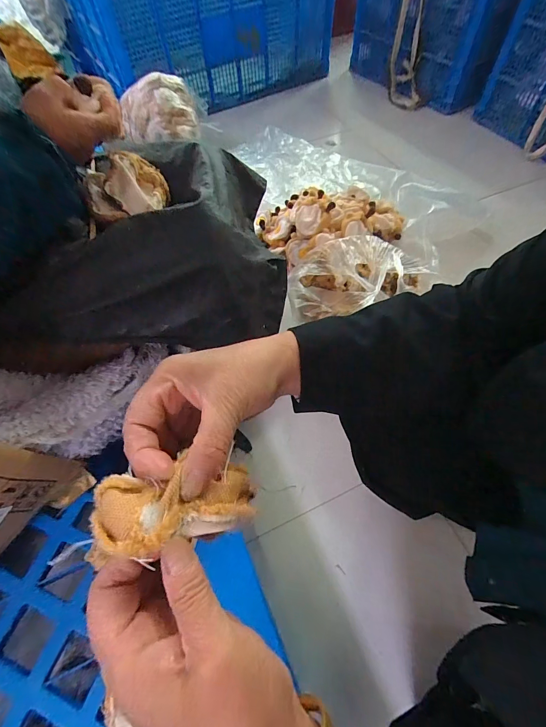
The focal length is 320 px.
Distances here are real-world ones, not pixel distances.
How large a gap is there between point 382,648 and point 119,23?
1.782m

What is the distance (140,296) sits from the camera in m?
0.425

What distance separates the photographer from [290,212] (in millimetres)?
913

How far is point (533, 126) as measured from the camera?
1.106 metres

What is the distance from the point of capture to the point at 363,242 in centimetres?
69.4

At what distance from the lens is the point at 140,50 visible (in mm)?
1125

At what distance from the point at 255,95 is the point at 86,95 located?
4.383ft

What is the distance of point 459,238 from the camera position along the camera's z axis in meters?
0.940

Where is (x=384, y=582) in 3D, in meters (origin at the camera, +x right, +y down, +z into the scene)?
(0.194, 0.378, 0.560)

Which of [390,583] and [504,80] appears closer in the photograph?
[390,583]

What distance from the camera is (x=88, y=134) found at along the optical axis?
1.217ft

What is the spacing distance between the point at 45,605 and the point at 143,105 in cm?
126.6

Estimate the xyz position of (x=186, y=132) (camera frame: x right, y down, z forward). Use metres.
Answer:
(-0.276, -0.737, 1.030)

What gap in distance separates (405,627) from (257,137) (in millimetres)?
1446

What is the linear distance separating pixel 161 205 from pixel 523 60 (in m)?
1.368

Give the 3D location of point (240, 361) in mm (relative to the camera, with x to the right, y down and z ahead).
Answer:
(-22, -1, 215)

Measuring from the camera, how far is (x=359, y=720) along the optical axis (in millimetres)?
447

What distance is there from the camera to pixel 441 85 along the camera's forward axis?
1328mm

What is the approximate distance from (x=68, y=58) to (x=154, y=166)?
1.404m

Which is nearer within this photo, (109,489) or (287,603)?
(109,489)

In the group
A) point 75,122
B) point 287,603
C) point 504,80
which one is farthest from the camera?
point 504,80

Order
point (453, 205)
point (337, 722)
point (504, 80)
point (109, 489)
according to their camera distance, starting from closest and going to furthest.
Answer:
point (109, 489) < point (337, 722) < point (453, 205) < point (504, 80)

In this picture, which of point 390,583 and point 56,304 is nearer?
point 56,304
